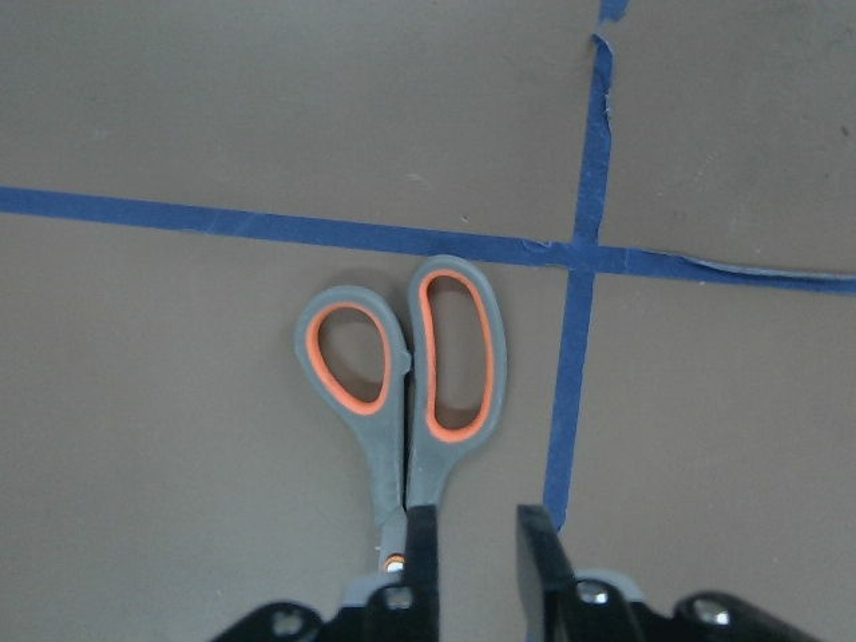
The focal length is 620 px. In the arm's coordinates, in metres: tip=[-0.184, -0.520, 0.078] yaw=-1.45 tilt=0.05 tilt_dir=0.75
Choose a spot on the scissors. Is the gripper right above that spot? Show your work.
Scissors: at (438, 447)
Where the gripper would land: (469, 458)
Offset right in the image ~ -0.011 m
Offset up in the image ~ 0.005 m
Image right, in the arm's axes = (cos(yaw), sin(yaw)) = (cos(-1.45), sin(-1.45)) = (0.121, -0.993)
Image up, in the arm's axes = (-sin(yaw), cos(yaw)) = (0.993, 0.121)
Move = offset right * image right + offset up * image up = -0.011 * (0.121, -0.993) + 0.005 * (0.993, 0.121) = (0.004, 0.012) m
Target = tip + move = (-0.184, -0.520) + (0.004, 0.012) = (-0.180, -0.508) m
Distance to move = sqrt(0.004**2 + 0.012**2) = 0.013 m
Lined up (within 0.02 m)? 0.013 < 0.02, so yes
